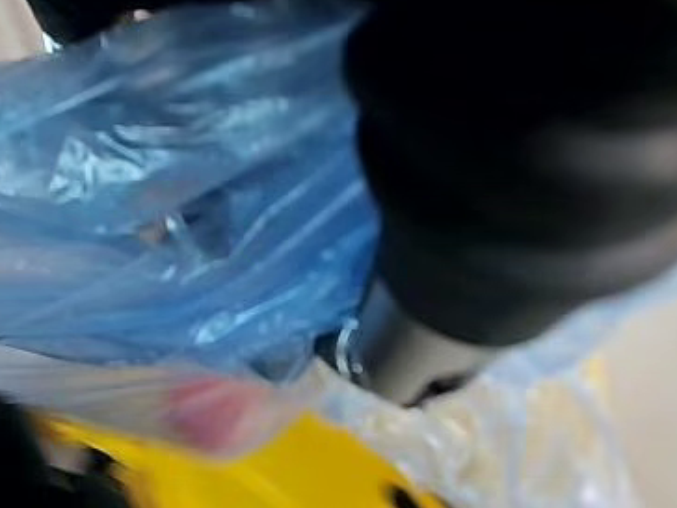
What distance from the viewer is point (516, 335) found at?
0.075 metres

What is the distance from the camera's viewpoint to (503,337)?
76mm

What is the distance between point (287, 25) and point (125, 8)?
0.027 m

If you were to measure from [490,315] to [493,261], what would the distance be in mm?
11

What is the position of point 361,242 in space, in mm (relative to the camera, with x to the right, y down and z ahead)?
(4, -2, 110)

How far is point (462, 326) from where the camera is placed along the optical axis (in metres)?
0.075

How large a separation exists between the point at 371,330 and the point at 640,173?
0.164 ft

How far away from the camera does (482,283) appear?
6.5cm

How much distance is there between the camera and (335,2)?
0.316 ft

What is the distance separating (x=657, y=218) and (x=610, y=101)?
1.3 cm

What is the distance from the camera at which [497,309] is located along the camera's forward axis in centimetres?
6.9

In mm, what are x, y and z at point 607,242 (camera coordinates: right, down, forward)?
(25, -1, 57)

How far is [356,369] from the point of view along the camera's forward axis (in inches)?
4.07

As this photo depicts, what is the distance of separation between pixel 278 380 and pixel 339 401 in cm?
2.6

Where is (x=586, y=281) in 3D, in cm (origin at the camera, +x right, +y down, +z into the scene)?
(2.5, 0.3, 6.1)

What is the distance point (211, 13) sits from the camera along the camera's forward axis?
0.335ft

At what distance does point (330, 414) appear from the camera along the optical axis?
13.8 cm
